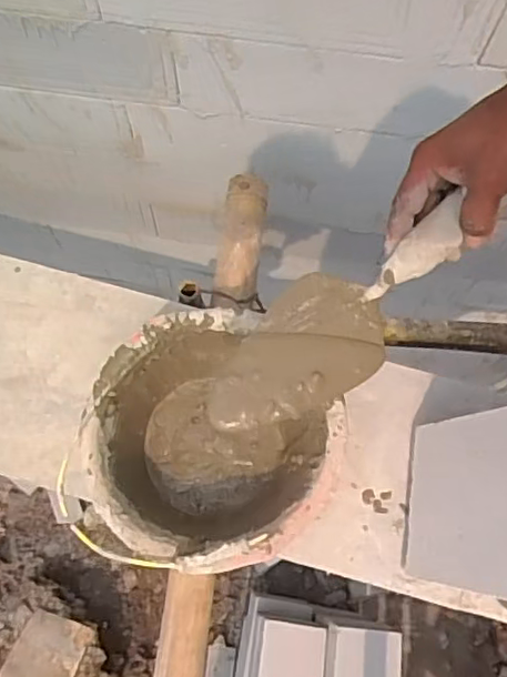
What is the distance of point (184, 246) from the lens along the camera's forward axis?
6.394 feet

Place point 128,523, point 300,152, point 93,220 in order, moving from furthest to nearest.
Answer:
point 93,220 → point 300,152 → point 128,523

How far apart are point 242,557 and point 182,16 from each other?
84.1 cm

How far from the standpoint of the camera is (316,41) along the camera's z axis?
105.6 cm

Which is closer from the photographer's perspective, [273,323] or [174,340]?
[273,323]

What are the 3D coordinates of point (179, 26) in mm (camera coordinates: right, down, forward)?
(-124, -522, 1077)

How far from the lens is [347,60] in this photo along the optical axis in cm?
108.7

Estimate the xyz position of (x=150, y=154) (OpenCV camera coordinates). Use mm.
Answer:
(-234, -416, 1466)

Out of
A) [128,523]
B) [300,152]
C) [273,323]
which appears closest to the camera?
[273,323]

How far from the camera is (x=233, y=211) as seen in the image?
1172 mm

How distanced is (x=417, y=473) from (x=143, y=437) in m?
0.390

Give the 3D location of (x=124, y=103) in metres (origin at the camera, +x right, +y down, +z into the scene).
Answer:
(-0.259, -0.472, 1.299)

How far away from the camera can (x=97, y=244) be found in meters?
2.092

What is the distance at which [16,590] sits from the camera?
2.428 metres

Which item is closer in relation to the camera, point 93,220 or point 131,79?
point 131,79

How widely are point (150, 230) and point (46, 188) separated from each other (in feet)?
1.011

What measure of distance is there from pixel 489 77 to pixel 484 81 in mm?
13

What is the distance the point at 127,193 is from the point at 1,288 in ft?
2.426

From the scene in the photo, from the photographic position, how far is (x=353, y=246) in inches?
69.62

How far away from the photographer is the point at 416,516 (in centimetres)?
89.2

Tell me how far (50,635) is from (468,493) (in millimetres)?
1988

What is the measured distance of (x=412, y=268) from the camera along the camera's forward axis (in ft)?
1.597
